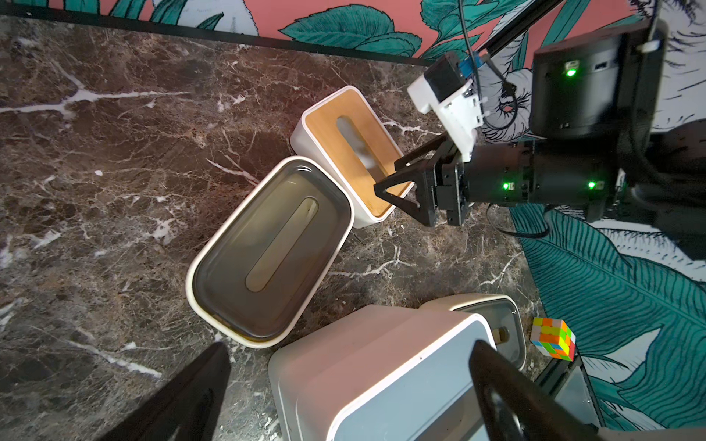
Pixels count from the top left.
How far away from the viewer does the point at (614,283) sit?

0.551 m, roughly.

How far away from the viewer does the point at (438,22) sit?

0.530 m, roughly.

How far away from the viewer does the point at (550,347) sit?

0.529 m, roughly.

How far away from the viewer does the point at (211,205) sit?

0.310 m, roughly.

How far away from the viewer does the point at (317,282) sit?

0.282 m, roughly.

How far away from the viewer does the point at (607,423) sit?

0.615 m, roughly.

